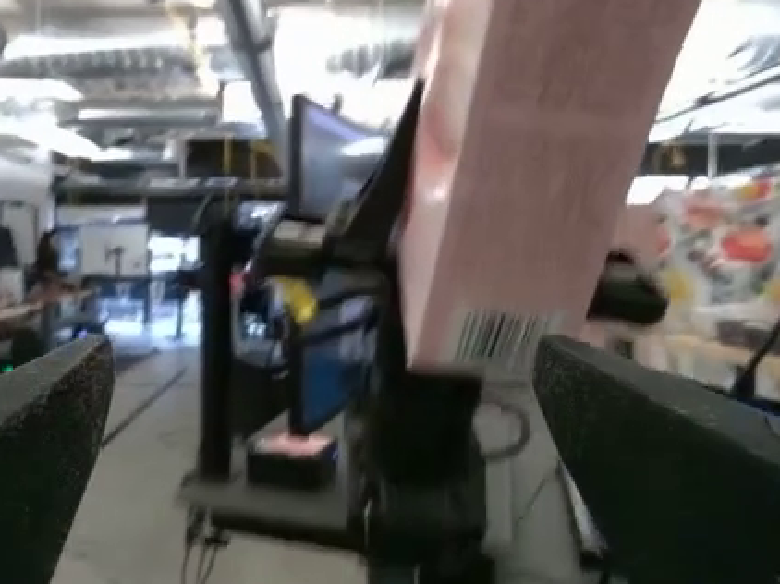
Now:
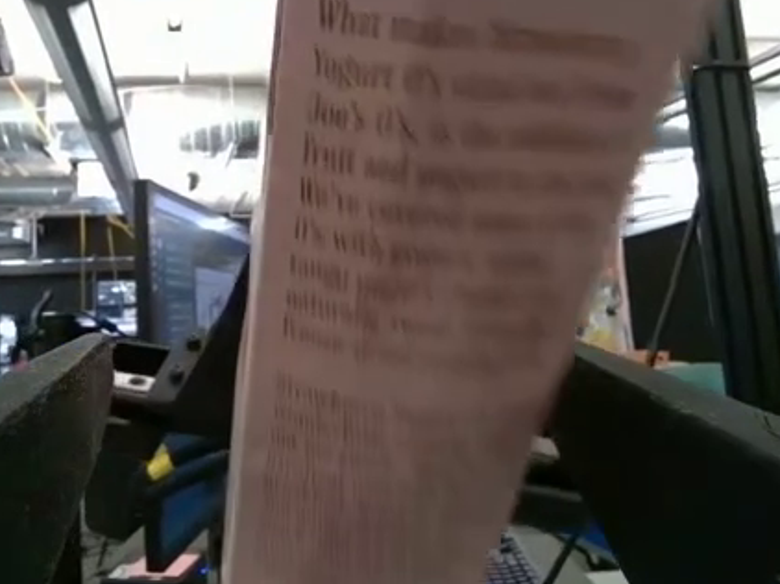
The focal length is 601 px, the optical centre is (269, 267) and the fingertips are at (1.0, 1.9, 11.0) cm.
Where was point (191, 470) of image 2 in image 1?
[336, 321]
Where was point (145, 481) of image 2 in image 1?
[290, 324]
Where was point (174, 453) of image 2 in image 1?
[322, 300]
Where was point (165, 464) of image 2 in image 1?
[311, 307]
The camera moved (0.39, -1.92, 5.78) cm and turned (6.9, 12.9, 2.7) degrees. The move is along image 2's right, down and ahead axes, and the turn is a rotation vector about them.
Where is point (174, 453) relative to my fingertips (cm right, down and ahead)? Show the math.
In image 1: (322, 300)
Lens distortion: small
Without the rotation = (322, 300) rotated by (-6.9, -12.9, -2.7) degrees = (189, 375)
Disparity in y = 375 - 453 = -78 px
Pixels from centre = 375 - 267 = 108 px
Depth = (focal length * move down - pixels from centre * move ahead) / disparity = (601 * (-1.92) - 108 * 5.78) / (-78) = (-1153.92 - 624.24) / (-78) = -1778.16 / (-78) = 22.8 cm
Right of the camera = (x - centre x) * depth / focal length = (174 - 269) * 22.8 / 601 = -3.6 cm
Down from the camera = (y - centre y) * depth / focal length = (453 - 267) * 22.8 / 601 = 7.1 cm
From the fingertips = (right, down, depth) - fingertips = (-3.6, 7.1, 22.8) - (1.0, 1.9, 11.0) = (-4.6, 5.2, 11.8) cm
Between the fingers? no
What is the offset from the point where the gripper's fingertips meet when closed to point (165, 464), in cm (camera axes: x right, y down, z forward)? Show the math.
In image 1: (311, 307)
Lens distortion: small
Without the rotation = (311, 307) rotated by (-6.9, -12.9, -2.7) degrees = (178, 383)
Disparity in y = 383 - 464 = -81 px
Pixels from centre = 383 - 267 = 116 px
Depth = (focal length * move down - pixels from centre * move ahead) / disparity = (601 * (-1.92) - 116 * 5.78) / (-81) = (-1153.92 - 670.48) / (-81) = -1824.4 / (-81) = 22.5 cm
Right of the camera = (x - centre x) * depth / focal length = (165 - 269) * 22.5 / 601 = -3.9 cm
Down from the camera = (y - centre y) * depth / focal length = (464 - 267) * 22.5 / 601 = 7.4 cm
From the fingertips = (right, down, depth) - fingertips = (-3.9, 7.4, 22.5) - (1.0, 1.9, 11.0) = (-4.9, 5.5, 11.5) cm
Between the fingers? no
